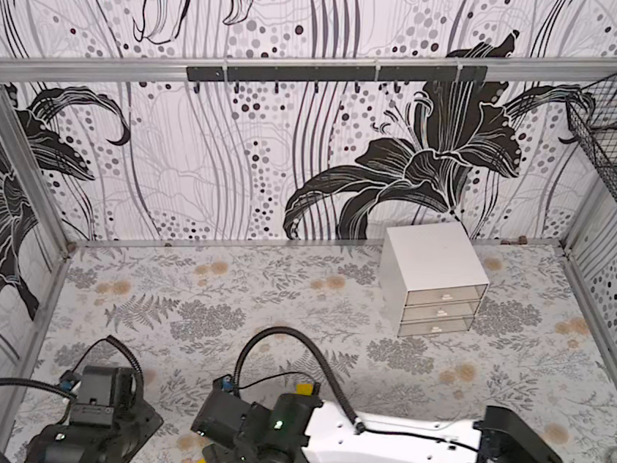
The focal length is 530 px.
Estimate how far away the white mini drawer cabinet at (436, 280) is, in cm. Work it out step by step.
Opposite edges: (433, 226), (438, 335)
Actual span: about 21.7 cm
Apparent span = sqrt((438 - 433)^2 + (335 - 226)^2) = 109 px
Distance from the camera = focal length * actual span / apparent span = 530 * 21.7 / 109 = 105.5 cm
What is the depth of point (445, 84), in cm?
98.7
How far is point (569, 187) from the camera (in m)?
1.166
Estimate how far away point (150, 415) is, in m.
0.741
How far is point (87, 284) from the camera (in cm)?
116.1
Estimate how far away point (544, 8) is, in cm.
88.1
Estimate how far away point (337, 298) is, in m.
1.137
